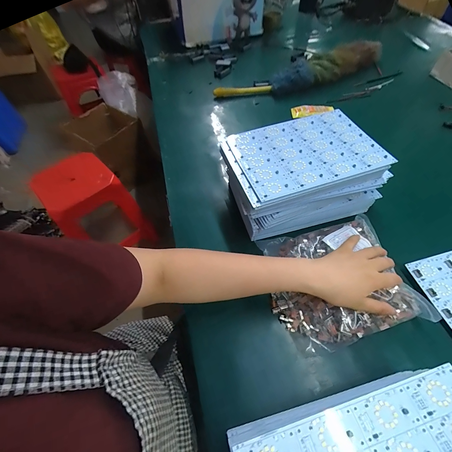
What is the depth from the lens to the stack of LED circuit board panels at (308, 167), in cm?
45.6
